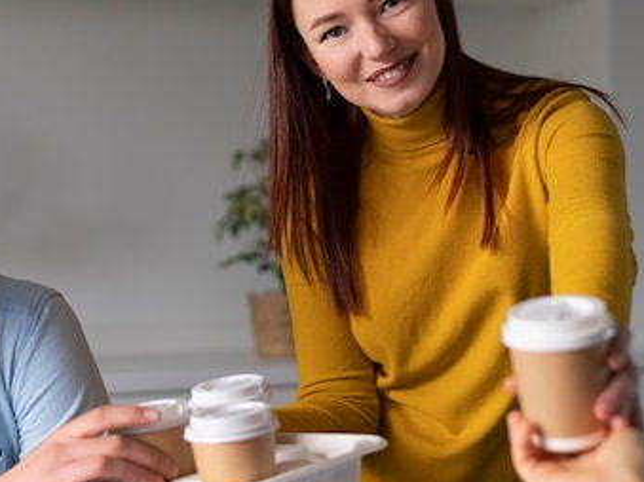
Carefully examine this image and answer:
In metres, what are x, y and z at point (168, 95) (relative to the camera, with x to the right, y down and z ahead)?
(-0.38, -0.36, 3.41)

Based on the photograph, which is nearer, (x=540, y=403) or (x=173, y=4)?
(x=540, y=403)

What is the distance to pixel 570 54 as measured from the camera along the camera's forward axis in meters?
3.52

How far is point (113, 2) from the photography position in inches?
132

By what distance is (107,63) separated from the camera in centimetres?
336

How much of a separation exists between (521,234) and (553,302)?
570 mm

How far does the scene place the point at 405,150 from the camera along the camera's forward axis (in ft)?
5.69

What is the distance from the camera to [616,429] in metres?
1.04

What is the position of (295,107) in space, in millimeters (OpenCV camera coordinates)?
(-34, -169, 1730)

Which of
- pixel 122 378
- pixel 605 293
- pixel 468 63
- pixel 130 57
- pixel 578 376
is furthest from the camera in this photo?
pixel 130 57

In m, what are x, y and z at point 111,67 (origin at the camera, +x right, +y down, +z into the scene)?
(-0.52, -0.43, 3.36)

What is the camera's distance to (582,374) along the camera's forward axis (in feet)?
3.40

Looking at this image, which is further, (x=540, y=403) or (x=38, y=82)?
(x=38, y=82)

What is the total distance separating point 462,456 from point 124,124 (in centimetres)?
188

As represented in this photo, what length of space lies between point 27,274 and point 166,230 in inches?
14.1

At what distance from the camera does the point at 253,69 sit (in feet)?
11.3

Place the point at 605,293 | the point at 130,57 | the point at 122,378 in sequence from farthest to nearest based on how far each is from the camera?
1. the point at 130,57
2. the point at 122,378
3. the point at 605,293

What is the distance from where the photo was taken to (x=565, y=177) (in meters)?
1.52

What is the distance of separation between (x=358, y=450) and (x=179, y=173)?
84.5 inches

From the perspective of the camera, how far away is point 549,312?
106 cm

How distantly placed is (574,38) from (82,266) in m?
1.37

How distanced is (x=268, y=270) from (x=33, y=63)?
30.0 inches

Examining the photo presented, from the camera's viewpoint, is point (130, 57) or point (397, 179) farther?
point (130, 57)
